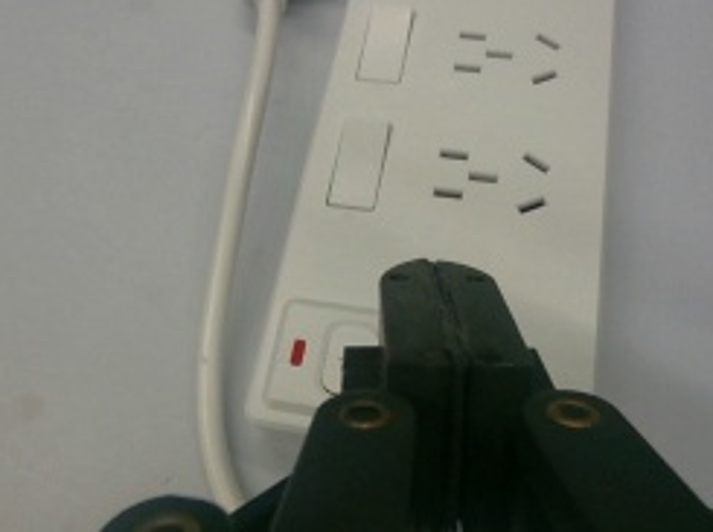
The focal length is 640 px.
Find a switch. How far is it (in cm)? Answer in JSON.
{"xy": [362, 135], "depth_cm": 18.3}
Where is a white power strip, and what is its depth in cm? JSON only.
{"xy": [452, 175], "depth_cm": 17.7}
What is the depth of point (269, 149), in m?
0.214
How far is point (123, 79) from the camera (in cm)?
23.0
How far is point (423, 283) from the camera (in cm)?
9.6
